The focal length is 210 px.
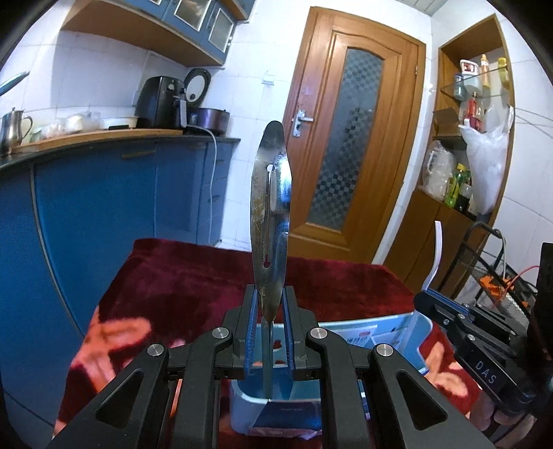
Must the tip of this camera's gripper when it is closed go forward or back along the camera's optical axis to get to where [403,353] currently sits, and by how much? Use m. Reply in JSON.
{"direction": "forward", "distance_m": 0.051}

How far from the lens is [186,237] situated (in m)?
1.055

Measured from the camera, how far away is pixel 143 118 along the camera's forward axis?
0.760 m

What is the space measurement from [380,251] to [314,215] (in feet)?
1.871

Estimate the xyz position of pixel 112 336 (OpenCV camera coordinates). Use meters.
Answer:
(-0.191, 0.120, 0.180)

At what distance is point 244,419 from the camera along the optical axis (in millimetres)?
109

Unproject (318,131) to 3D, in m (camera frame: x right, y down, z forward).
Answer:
(0.290, -0.652, 1.193)

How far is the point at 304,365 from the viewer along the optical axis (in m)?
0.067

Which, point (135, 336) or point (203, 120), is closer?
point (135, 336)

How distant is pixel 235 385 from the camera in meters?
0.096

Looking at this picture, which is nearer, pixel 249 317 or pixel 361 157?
pixel 249 317

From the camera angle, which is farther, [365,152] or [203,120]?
[365,152]

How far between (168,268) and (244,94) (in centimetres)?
131.5

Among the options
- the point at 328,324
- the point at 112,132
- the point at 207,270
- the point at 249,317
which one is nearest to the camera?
the point at 249,317

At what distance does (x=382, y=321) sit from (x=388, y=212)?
1.365 meters

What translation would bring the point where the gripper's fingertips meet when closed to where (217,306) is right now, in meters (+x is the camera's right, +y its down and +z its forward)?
(-0.076, 0.064, 0.152)

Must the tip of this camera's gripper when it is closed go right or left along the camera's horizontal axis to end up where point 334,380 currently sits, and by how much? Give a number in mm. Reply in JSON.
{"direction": "right", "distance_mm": 20}

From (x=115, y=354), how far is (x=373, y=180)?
146.8 centimetres

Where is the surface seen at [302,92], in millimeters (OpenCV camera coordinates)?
(190, -901, 1103)

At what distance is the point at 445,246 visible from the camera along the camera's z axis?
2.352ft

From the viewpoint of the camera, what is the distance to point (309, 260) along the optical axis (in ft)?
1.477

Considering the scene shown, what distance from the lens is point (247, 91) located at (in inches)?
46.10

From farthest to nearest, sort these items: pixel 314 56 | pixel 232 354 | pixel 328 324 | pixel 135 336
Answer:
pixel 314 56
pixel 135 336
pixel 328 324
pixel 232 354

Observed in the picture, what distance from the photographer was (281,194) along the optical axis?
0.103 meters

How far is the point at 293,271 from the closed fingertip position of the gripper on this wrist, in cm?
28.0

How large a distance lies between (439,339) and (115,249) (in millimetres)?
878

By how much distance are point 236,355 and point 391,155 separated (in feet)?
4.809
